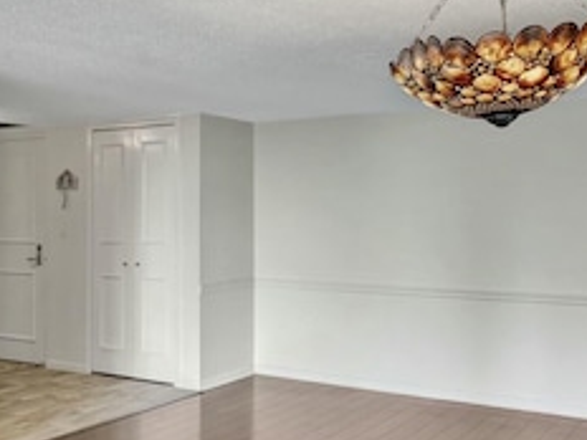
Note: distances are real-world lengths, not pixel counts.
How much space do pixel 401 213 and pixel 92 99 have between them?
252 cm

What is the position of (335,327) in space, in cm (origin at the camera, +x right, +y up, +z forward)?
(34, -89, 632)

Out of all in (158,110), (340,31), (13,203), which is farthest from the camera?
(13,203)

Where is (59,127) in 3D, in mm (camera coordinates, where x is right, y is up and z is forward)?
(-2154, 850, 6786)

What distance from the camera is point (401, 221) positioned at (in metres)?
6.01

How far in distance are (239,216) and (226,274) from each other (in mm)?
519

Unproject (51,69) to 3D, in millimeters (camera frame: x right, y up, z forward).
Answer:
(-1375, 855, 4187)

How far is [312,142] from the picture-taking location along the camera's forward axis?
251 inches

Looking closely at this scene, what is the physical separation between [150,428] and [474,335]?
246 centimetres

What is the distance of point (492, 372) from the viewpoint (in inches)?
222

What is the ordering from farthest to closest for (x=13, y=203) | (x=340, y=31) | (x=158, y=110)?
(x=13, y=203) → (x=158, y=110) → (x=340, y=31)

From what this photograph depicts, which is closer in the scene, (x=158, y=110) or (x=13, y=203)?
(x=158, y=110)

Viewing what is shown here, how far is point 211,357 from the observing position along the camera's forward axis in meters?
6.16

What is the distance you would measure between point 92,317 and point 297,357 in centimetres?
183

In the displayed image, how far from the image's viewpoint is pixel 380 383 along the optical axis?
6.10 meters

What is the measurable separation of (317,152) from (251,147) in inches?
25.7

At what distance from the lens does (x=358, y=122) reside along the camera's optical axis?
616cm

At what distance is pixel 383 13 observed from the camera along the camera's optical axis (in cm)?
319

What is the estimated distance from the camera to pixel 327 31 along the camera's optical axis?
345 centimetres

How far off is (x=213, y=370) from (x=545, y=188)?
9.66 feet

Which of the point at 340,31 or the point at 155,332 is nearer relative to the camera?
the point at 340,31

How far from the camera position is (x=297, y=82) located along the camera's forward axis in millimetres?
4689
